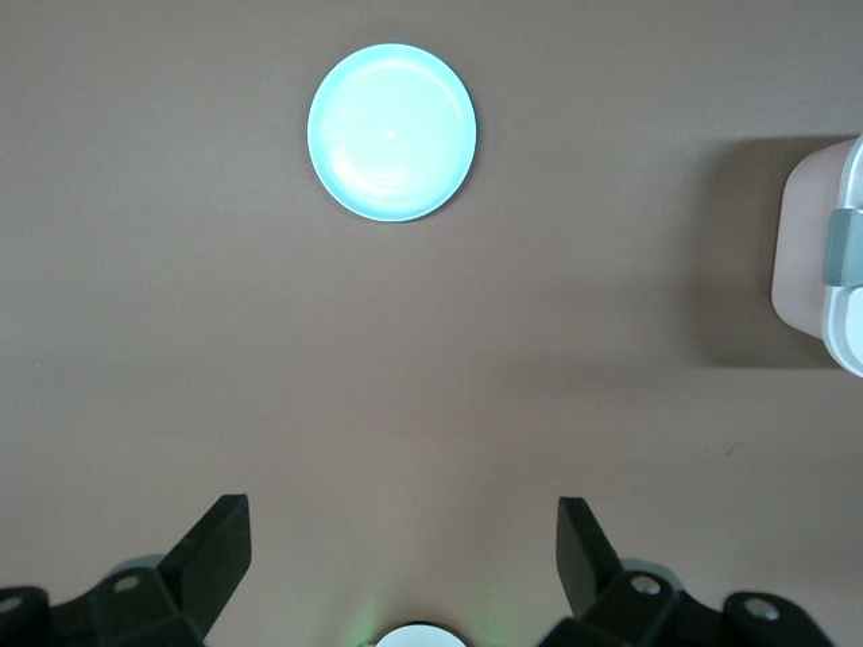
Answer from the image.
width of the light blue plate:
0.184 meters
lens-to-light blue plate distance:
0.574 meters
